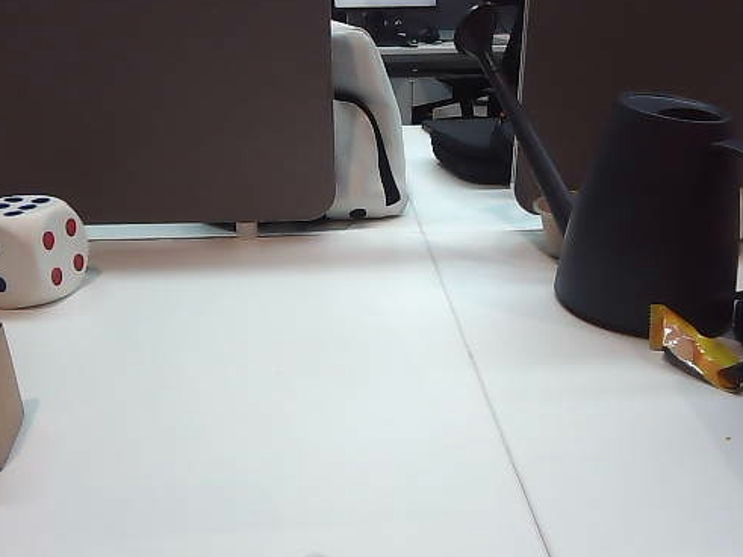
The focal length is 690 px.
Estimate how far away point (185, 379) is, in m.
0.490
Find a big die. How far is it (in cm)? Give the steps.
Position in the image: (17, 244)
Opposite edges: (20, 196), (20, 306)
Apparent span = 306 - 196 = 110 px
True span: about 10.0 cm
Distance = focal length * true span / apparent span = 690 * 10.0 / 110 = 62.7 cm
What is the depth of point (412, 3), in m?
3.865
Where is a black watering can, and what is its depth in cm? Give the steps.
Position in the image: (633, 255)
Opposite edges: (556, 295), (648, 93)
Apparent span = sqrt((648 - 556)^2 + (295 - 93)^2) = 222 px
True span: about 17.9 cm
Distance = focal length * true span / apparent span = 690 * 17.9 / 222 = 55.6 cm
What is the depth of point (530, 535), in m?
0.345
